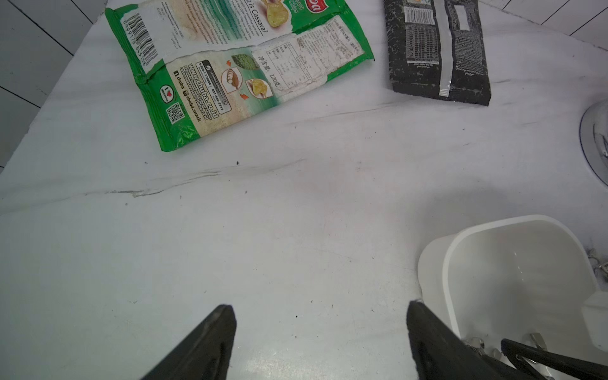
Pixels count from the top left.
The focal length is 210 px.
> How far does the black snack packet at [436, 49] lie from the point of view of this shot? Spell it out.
twelve inches
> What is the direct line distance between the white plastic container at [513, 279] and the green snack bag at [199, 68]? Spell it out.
eighteen inches
